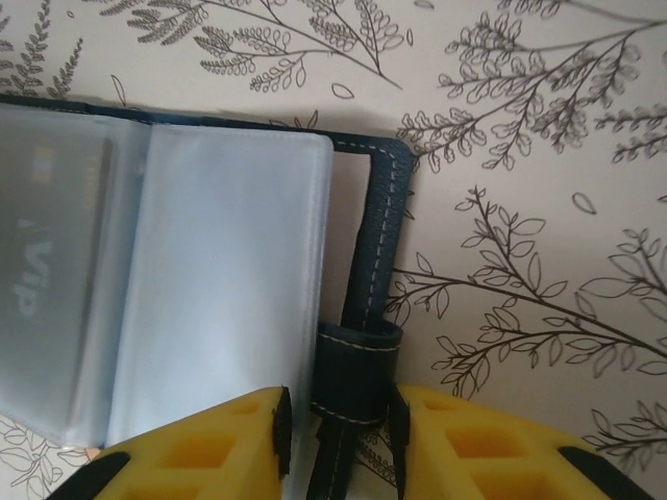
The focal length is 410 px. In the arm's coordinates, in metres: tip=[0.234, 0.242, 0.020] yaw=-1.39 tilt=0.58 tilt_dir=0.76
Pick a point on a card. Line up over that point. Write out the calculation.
Card: pixel (42, 260)
Where the gripper would land: (341, 404)
Offset right in the image ≈ -0.092 m
Offset up in the image ≈ 0.035 m
Image right, in the arm's axes = (cos(yaw), sin(yaw)) = (cos(-1.39), sin(-1.39)) = (0.180, -0.984)
Image up, in the arm's axes = (-sin(yaw), cos(yaw)) = (0.984, 0.180)
Move = offset right × image right + offset up × image up = -0.092 × (0.180, -0.984) + 0.035 × (0.984, 0.180) = (0.018, 0.097) m
New position = tip + move = (0.234, 0.242) + (0.018, 0.097) = (0.252, 0.339) m
Length of the move = √(0.018² + 0.097²) = 0.099 m
Already lined up (within 0.02 m)? 0.099 ≥ 0.02, so no
